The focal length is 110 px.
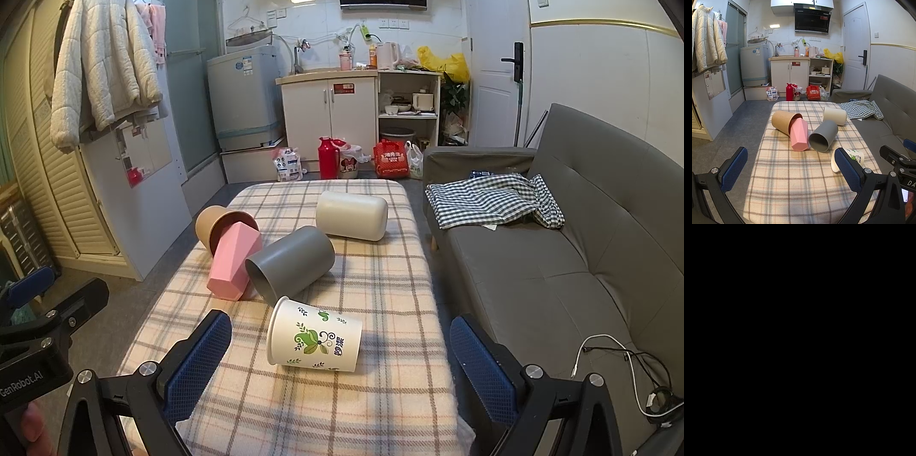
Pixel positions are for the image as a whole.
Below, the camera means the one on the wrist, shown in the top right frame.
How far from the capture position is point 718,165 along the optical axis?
63.3 cm

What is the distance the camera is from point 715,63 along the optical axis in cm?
70.2

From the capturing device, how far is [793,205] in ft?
0.553

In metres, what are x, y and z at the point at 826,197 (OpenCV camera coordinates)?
(0.063, 0.201, 0.190)

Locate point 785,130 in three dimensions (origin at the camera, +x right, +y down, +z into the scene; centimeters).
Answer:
(-6.2, 6.3, 34.8)

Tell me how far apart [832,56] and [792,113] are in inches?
81.15

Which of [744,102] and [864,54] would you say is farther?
[744,102]

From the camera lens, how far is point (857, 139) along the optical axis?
37.9 centimetres

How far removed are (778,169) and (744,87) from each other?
1994 millimetres

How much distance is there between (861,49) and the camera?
133.9 centimetres

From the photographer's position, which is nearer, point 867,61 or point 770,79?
point 867,61

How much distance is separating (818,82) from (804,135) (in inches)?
76.89

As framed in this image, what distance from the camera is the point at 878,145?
24.15 inches

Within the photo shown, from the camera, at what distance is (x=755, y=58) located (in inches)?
61.23

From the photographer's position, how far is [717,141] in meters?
0.887

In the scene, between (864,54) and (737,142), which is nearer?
(737,142)

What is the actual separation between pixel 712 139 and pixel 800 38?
2383 mm
